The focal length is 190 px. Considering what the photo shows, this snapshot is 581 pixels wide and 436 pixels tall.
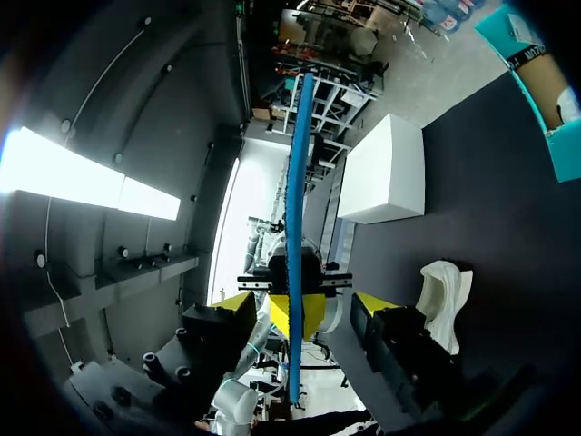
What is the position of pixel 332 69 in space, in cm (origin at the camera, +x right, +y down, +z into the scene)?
(47.2, -254.8, 237.0)

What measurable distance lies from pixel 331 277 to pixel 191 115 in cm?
416.6

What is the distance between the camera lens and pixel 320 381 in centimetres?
250.3

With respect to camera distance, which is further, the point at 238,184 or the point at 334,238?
the point at 238,184

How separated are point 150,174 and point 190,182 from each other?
1603mm

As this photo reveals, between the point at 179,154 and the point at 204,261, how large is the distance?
276.1cm

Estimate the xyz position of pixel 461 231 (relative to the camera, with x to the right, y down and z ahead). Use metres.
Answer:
(0.362, 0.017, 0.329)

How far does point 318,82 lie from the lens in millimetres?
2569

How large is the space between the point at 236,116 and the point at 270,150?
1350 mm

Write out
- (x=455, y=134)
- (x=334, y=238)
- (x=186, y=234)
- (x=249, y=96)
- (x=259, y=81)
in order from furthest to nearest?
1. (x=186, y=234)
2. (x=249, y=96)
3. (x=259, y=81)
4. (x=334, y=238)
5. (x=455, y=134)

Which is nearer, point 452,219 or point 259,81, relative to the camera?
point 452,219

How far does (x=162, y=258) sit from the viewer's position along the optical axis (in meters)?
2.953

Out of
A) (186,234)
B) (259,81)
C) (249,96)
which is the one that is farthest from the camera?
(186,234)

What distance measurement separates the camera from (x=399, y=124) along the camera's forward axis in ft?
1.574

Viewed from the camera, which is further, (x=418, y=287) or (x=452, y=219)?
(x=418, y=287)

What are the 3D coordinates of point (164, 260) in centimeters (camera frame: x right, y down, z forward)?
(-272.3, 71.3, 295.8)

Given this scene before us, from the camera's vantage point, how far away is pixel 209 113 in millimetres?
3559

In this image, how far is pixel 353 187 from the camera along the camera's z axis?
0.704 meters

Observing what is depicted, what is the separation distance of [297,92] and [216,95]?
183.9 centimetres

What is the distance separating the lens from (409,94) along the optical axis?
5.500 feet

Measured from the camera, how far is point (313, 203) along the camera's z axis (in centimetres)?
217.3

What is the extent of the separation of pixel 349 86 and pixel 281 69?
117.1cm

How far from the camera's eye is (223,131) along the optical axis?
4.591m
